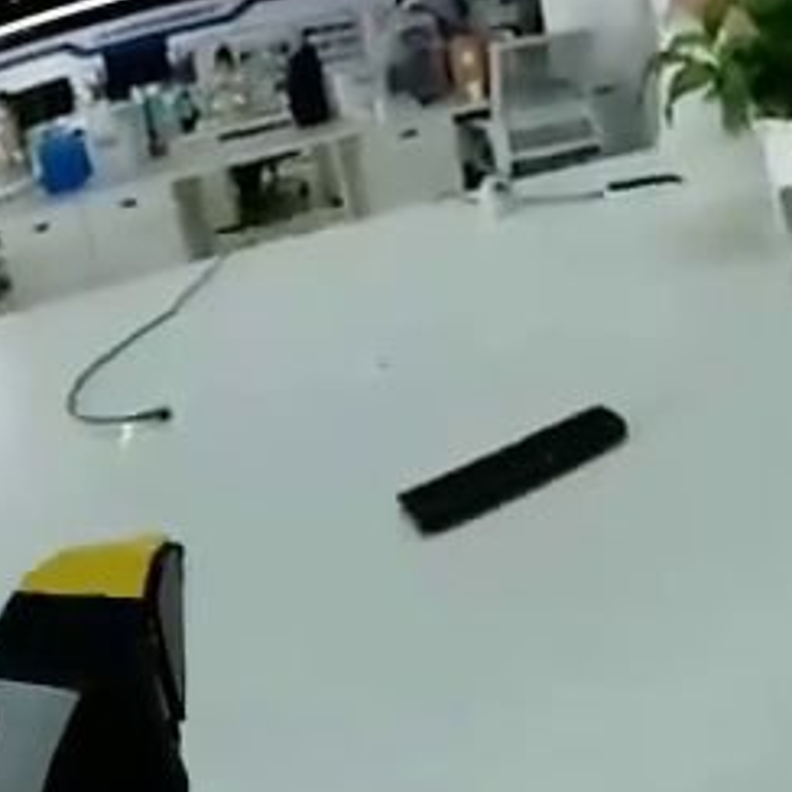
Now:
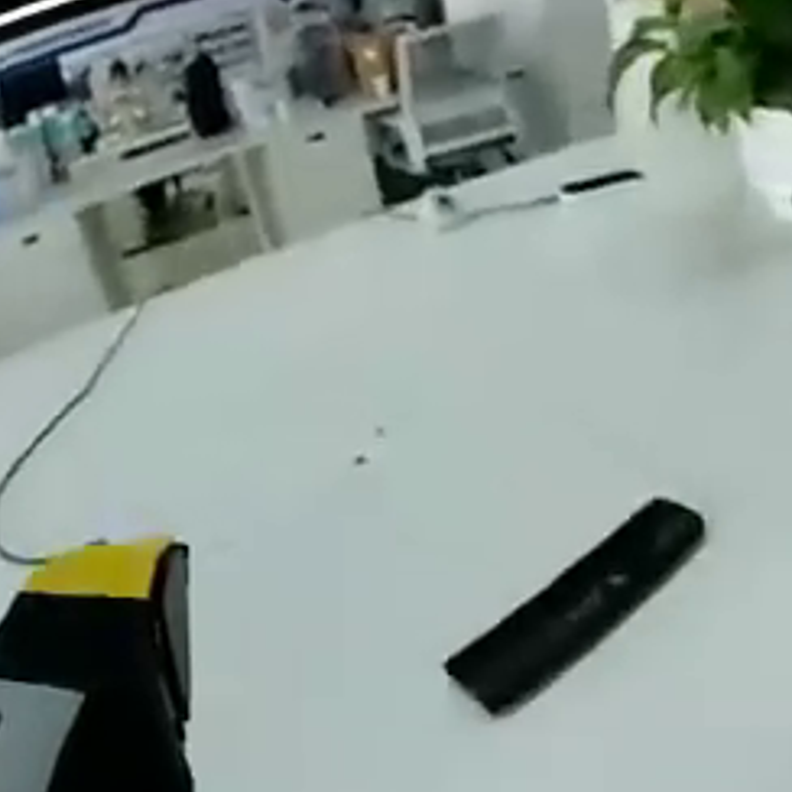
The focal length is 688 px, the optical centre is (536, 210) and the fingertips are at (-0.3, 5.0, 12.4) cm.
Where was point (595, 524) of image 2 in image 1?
[549, 421]
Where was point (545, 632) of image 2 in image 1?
[485, 481]
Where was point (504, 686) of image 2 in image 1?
[441, 513]
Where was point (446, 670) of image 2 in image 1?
[400, 501]
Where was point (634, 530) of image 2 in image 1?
[573, 425]
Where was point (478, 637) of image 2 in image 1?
[428, 481]
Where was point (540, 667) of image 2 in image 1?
[472, 504]
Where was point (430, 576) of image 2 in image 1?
[412, 444]
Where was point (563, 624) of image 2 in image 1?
[500, 477]
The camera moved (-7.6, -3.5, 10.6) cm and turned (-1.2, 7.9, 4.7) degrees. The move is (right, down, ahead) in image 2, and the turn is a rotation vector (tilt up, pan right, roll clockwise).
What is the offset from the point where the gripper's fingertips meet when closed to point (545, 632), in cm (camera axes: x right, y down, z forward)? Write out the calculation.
Same point in image 1: (485, 481)
Lens distortion: too large to triangulate
Depth by eye ~ 27.3 cm
Right of the camera ~ 0.4 cm
Down from the camera ~ 19.4 cm
Offset = (right, down, depth) - fingertips = (0.4, 19.4, 27.3) - (-0.3, 5.0, 12.4) = (0.7, 14.4, 14.9) cm
Would the fingertips close on that exact spot? no
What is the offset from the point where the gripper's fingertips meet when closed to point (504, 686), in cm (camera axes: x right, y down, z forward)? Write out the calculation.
Same point in image 1: (441, 513)
Lens distortion: too large to triangulate
Depth by eye ~ 24.8 cm
Right of the camera ~ -1.4 cm
Down from the camera ~ 20.8 cm
Offset = (right, down, depth) - fingertips = (-1.4, 20.8, 24.8) - (-0.3, 5.0, 12.4) = (-1.1, 15.8, 12.4) cm
Would the fingertips close on that exact spot? no
